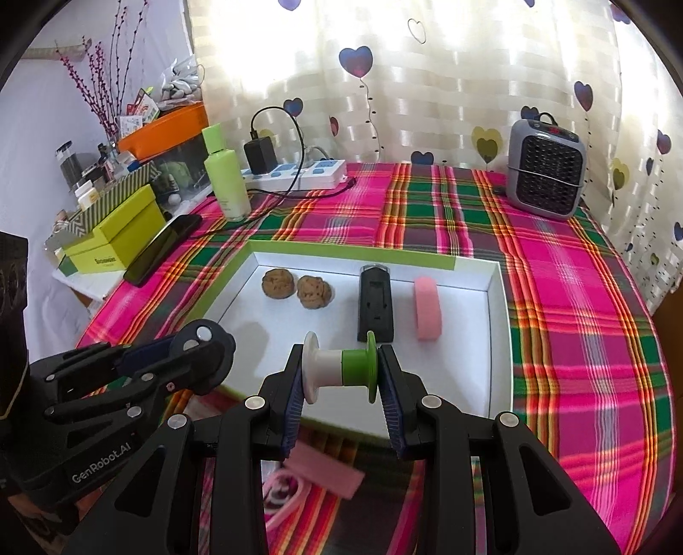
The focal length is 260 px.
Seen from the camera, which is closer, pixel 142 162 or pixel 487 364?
pixel 487 364

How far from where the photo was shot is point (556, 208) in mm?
255

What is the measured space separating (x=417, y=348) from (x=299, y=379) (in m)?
0.12

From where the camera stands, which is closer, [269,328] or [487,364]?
[487,364]

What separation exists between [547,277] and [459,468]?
0.820 ft

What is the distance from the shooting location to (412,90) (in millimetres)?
362

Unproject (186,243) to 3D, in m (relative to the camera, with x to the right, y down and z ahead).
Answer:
(-0.239, -0.068, 0.359)

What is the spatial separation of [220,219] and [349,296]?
29.0cm

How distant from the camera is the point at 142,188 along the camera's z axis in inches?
14.57

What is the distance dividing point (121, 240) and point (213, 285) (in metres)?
0.30

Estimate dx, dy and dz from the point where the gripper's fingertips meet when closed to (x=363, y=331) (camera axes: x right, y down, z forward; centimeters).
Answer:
(1.6, -0.5, 5.6)

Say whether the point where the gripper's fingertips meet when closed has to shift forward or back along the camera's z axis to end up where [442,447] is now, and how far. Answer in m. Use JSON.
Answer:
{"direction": "back", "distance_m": 0.072}

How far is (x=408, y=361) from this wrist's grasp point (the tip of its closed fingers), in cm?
7.1

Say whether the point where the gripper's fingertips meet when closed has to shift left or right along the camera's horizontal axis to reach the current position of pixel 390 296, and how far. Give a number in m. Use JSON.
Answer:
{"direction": "right", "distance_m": 0.038}

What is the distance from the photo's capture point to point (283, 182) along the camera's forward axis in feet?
1.35

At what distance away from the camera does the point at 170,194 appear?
1.667ft

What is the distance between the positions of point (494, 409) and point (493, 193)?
334 millimetres

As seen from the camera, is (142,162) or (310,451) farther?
(142,162)

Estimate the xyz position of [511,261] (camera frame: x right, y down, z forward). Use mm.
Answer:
(177, -26, 229)

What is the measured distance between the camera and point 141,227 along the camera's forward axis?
1.256ft

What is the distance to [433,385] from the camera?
16.2 cm

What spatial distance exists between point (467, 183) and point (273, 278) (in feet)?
1.11

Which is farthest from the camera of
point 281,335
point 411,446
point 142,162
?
point 142,162

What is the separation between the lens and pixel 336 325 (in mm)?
212

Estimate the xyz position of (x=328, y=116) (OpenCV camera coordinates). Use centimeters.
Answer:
(-2.4, -35.0, 46.0)

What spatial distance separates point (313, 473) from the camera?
0.381 ft

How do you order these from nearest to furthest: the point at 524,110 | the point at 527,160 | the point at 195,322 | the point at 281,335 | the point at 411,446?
the point at 411,446, the point at 195,322, the point at 281,335, the point at 527,160, the point at 524,110
